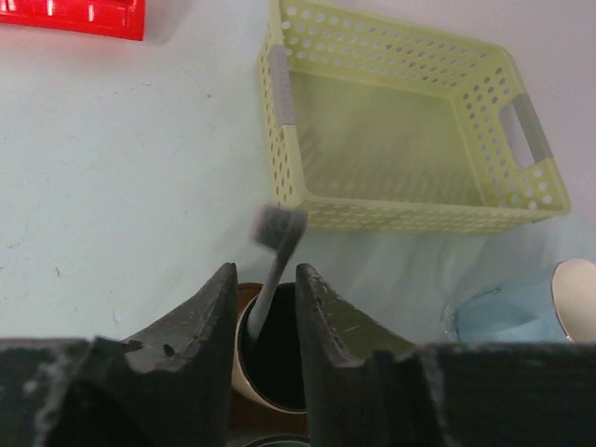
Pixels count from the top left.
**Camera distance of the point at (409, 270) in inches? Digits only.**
15.7

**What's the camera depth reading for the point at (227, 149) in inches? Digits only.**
14.6

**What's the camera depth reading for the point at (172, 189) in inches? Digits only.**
13.1

